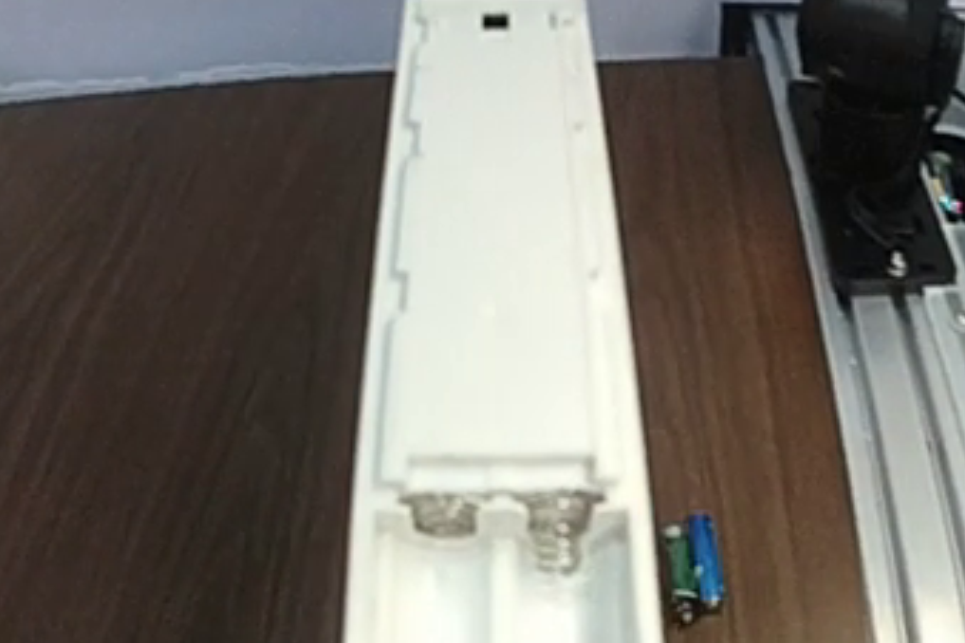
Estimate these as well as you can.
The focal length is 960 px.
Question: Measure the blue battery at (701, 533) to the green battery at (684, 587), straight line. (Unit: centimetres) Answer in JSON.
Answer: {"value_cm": 2.6}

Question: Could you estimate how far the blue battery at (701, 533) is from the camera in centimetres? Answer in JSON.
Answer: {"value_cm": 37.9}

